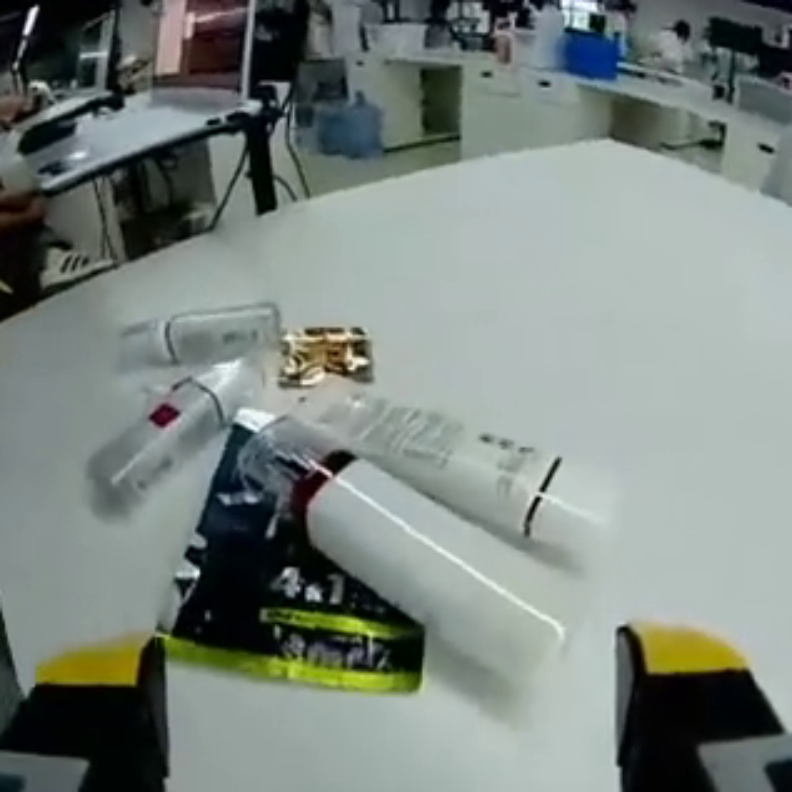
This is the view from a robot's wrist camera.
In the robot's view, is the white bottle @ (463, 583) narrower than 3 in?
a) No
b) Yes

b

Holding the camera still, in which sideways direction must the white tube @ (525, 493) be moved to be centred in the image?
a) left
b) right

a

